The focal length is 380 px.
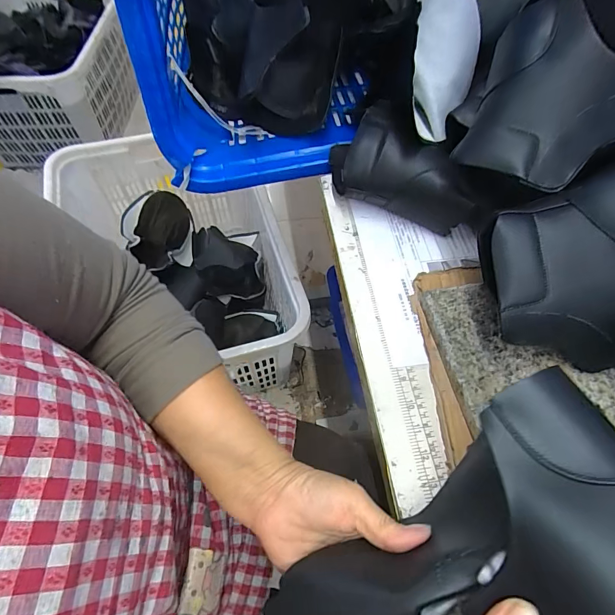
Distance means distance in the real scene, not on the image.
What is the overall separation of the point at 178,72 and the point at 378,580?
0.641 meters

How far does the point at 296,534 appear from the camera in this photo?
0.276 meters

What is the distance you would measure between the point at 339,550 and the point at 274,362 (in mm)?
706

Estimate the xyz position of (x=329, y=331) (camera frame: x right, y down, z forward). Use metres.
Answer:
(0.075, 0.085, 1.290)

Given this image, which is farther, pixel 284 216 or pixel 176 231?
pixel 284 216

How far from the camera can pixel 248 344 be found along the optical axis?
0.817 m

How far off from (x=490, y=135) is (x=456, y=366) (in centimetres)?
23.5

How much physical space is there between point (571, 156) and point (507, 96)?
0.276 feet

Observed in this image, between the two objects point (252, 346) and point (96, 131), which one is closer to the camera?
point (252, 346)

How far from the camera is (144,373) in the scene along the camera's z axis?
310 millimetres

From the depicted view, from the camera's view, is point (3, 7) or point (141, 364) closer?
point (141, 364)

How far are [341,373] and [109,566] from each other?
101.6 cm

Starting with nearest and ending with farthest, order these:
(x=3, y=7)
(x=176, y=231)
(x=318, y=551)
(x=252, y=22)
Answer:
(x=318, y=551), (x=252, y=22), (x=176, y=231), (x=3, y=7)

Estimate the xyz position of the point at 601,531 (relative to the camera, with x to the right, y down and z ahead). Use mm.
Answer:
(156, 120, 194)

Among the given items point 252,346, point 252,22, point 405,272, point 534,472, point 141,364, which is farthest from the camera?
point 252,346

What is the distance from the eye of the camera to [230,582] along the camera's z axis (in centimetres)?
37.2

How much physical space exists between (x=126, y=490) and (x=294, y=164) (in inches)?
19.95

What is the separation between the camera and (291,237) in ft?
5.042

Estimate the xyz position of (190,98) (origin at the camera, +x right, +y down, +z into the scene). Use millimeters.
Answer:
(-175, -312, 589)

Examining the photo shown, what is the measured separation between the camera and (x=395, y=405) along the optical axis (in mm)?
388

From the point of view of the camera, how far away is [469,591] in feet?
0.694

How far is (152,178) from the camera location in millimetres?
1291

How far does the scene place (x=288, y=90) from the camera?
62.9 cm
